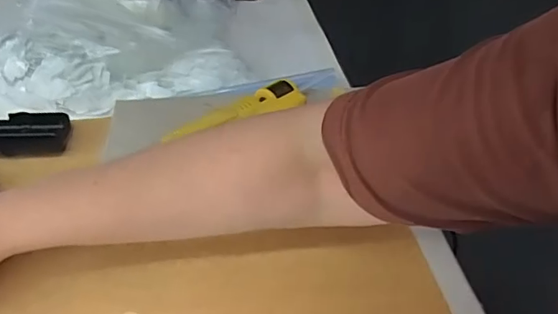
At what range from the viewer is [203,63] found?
66.4 cm

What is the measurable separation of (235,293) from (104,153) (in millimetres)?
217

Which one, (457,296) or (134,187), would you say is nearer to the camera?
(134,187)

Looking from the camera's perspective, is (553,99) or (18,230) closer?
(553,99)

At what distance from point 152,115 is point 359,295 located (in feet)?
0.987

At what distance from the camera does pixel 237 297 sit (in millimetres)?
366

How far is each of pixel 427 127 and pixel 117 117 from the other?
0.379 m

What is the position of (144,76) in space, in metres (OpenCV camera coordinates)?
(-0.191, -0.114, 0.663)

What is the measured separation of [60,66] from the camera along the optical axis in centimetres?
61.2

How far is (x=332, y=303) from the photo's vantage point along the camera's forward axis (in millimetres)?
366

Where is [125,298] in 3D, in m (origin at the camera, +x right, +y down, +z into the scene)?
(-0.117, 0.108, 0.367)

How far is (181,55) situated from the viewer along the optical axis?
0.677 m

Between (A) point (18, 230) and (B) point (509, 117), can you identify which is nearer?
(B) point (509, 117)

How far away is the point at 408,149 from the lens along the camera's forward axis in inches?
10.16

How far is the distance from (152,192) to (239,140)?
6.5 cm

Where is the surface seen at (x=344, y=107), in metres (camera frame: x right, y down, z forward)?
(0.041, -0.031, 0.296)

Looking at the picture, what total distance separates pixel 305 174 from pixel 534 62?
0.481 feet

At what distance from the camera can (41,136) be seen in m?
0.495

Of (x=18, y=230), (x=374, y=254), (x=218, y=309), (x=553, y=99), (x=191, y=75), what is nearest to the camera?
(x=553, y=99)

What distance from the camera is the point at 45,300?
0.365 m

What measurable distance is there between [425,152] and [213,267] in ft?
0.676

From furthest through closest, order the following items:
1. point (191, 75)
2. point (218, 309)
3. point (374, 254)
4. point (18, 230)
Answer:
point (191, 75) → point (374, 254) → point (218, 309) → point (18, 230)

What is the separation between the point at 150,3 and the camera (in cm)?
71.2
